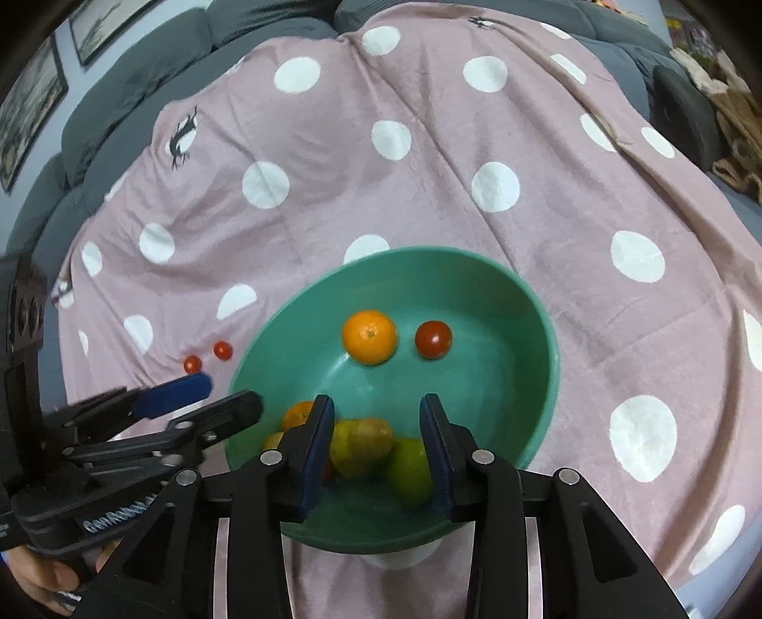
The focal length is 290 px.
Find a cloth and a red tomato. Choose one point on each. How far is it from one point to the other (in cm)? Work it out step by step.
Cloth: at (498, 143), depth ≈ 30.3 cm
Red tomato: at (432, 336), depth ≈ 22.5 cm
Offset in the image plane ≈ 26.9 cm
Depth offset = 30.3 − 22.5 = 7.8 cm
Total distance = √(offset in the image plane² + depth offset²) = √(26.9² + 7.8²) = 28.0 cm
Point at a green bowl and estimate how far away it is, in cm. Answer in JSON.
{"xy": [496, 383], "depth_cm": 19.7}
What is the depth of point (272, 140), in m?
0.324
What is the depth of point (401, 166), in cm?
38.7
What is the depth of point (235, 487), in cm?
6.1
